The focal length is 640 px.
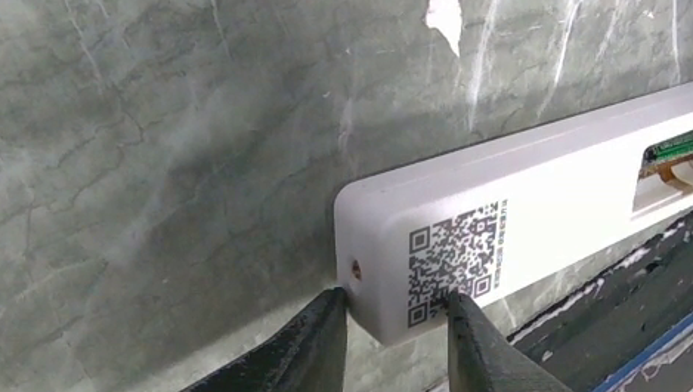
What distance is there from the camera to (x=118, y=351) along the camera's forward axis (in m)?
0.14

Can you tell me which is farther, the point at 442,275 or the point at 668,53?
the point at 668,53

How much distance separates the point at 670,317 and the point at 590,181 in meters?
0.14

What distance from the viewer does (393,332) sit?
14.2 cm

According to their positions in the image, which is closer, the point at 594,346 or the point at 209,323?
the point at 209,323

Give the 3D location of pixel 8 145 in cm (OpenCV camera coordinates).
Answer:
(-5.6, -0.8, 11.4)

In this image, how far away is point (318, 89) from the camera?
0.453 ft

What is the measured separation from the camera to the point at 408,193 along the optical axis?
0.449 feet

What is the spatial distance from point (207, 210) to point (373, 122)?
4.2 cm

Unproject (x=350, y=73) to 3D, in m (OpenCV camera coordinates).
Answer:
(0.001, -0.026, 0.140)

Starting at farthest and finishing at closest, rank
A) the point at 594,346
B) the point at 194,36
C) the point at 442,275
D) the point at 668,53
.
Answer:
1. the point at 594,346
2. the point at 668,53
3. the point at 442,275
4. the point at 194,36

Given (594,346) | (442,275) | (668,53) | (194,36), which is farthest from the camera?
(594,346)

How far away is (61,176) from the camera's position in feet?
0.39

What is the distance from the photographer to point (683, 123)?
0.17 metres

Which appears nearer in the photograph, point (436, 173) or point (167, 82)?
point (167, 82)

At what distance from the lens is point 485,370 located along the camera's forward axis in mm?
91

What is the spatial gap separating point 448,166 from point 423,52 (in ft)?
0.09

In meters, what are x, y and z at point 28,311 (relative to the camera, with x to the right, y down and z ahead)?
(-0.059, 0.022, 0.127)

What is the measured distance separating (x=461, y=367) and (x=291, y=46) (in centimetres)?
7.1

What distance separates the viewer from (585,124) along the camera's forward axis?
168mm

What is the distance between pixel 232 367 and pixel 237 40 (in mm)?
62

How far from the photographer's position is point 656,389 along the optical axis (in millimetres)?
274

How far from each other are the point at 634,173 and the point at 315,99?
0.09 meters
